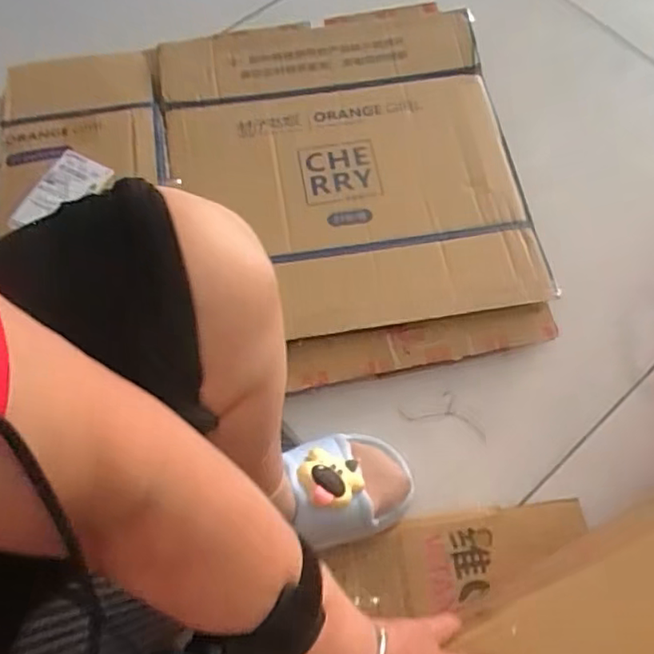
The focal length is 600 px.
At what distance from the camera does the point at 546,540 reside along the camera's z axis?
63.8 cm

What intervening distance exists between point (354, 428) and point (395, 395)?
0.06 metres

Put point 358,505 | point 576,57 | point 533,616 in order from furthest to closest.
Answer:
point 576,57, point 358,505, point 533,616

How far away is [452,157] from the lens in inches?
31.98

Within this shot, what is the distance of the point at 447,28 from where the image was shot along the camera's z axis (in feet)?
2.94

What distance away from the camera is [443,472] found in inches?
27.62

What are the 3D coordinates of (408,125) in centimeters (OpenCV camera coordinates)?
(11.6, -28.3, 83.8)

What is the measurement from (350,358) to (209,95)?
1.491 feet

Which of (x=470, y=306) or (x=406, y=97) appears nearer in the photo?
(x=470, y=306)

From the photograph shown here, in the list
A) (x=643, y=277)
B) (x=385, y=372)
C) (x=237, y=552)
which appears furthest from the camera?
(x=643, y=277)

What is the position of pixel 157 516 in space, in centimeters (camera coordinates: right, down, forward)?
(-7.6, 8.6, 27.4)

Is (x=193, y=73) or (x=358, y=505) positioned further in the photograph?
(x=193, y=73)

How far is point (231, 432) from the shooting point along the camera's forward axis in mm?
396

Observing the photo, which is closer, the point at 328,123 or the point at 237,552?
the point at 237,552

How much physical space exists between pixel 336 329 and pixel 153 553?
445 millimetres

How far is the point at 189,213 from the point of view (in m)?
0.34

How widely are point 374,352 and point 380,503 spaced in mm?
174

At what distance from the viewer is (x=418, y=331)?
71.2 centimetres

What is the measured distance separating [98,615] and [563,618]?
33.8cm

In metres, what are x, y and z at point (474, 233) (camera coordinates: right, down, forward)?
(0.190, -0.120, 0.760)

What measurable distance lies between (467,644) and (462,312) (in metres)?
0.38

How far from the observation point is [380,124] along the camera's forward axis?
2.764 ft

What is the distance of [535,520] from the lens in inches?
25.41
